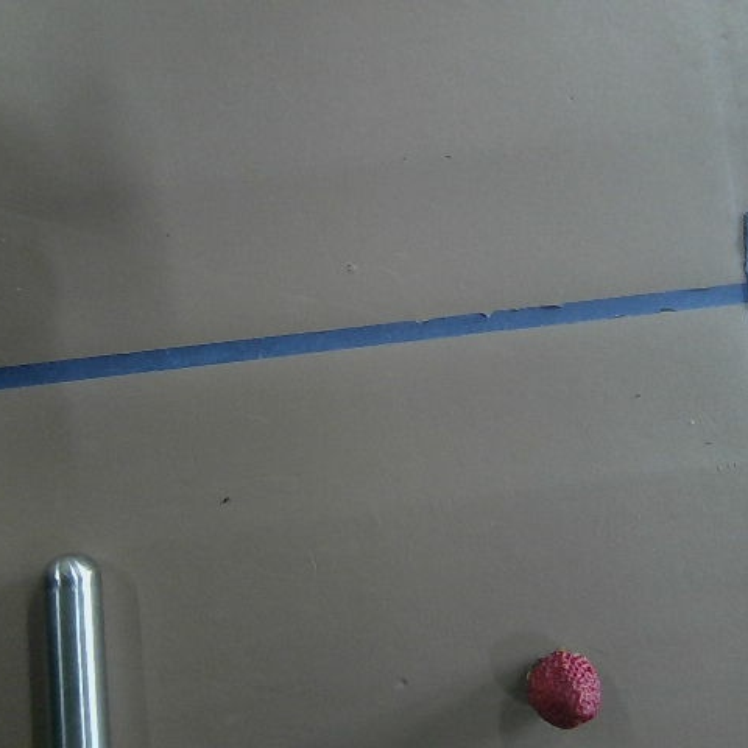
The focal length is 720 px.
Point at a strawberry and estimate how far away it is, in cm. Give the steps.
Location: (564, 688)
Endpoints: (525, 689), (602, 689)
Apparent size = 602 - 525 = 77 px
True size ~ 3.2 cm
Distance = focal length * true size / apparent size = 720 * 3.2 / 77 = 29.9 cm
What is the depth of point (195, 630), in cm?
32.1
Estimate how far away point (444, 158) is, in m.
0.344
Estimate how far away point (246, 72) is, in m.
0.340
